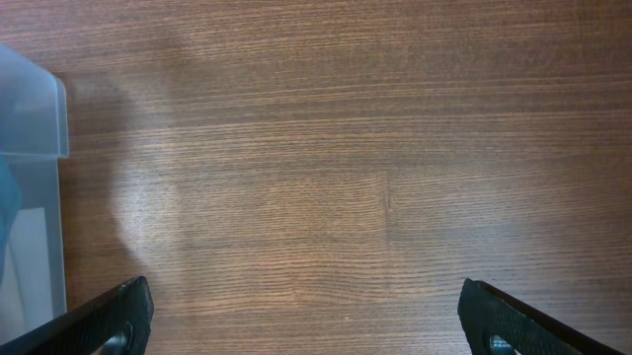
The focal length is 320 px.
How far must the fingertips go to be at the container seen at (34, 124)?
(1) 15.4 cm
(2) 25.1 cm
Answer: (2) 25.1 cm
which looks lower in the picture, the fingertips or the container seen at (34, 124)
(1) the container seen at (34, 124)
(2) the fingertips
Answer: (2) the fingertips
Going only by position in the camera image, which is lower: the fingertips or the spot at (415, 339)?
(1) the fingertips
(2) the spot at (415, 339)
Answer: (2) the spot at (415, 339)
